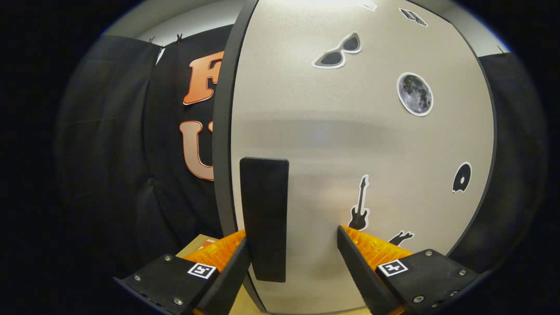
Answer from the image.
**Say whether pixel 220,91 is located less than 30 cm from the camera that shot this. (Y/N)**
Y

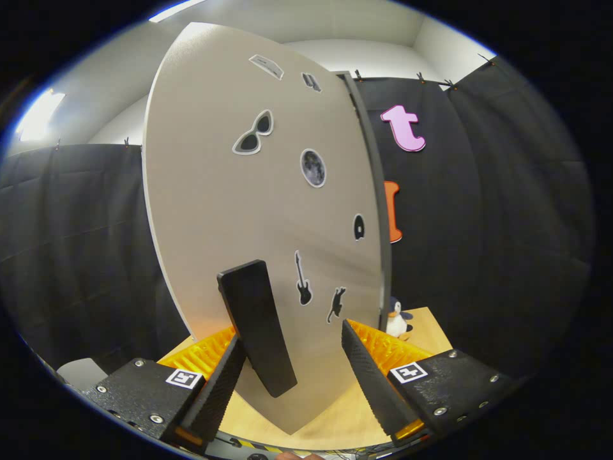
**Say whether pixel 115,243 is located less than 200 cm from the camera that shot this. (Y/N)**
Y

